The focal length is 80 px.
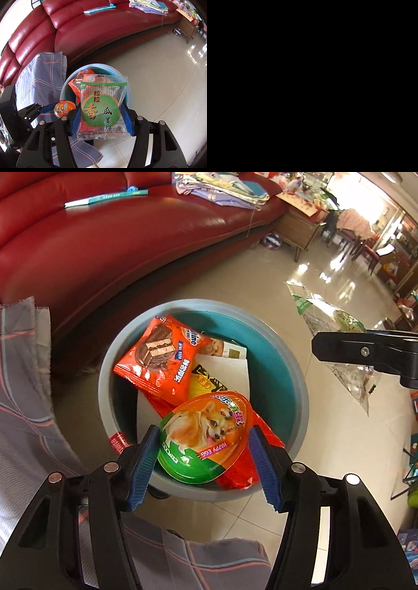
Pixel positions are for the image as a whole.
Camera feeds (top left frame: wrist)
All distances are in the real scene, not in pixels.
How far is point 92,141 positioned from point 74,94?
47.1 cm

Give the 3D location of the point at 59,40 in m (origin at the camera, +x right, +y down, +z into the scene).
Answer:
(-0.301, -0.304, 0.447)

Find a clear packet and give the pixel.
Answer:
(102, 108)

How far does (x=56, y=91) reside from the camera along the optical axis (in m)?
0.366

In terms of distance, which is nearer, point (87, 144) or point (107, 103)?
point (107, 103)

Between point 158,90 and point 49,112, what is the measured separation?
2.517 feet

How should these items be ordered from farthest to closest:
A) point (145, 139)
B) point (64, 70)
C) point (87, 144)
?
point (64, 70) → point (87, 144) → point (145, 139)

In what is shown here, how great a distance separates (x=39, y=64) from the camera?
316mm

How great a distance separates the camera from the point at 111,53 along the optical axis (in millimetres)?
585

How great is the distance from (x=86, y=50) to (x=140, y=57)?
0.556 metres

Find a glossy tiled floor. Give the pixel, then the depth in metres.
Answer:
(161, 77), 0.590 metres

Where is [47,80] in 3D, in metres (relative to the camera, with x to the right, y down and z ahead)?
(-0.281, -0.015, 0.342)

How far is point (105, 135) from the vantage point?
3.60 inches

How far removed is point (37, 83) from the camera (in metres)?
0.258

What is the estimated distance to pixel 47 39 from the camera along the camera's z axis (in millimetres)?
591

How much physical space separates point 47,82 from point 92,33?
1.208 ft

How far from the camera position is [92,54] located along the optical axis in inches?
19.71

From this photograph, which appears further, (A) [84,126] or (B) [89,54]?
(B) [89,54]

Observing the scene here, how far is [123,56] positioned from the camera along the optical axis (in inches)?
29.95
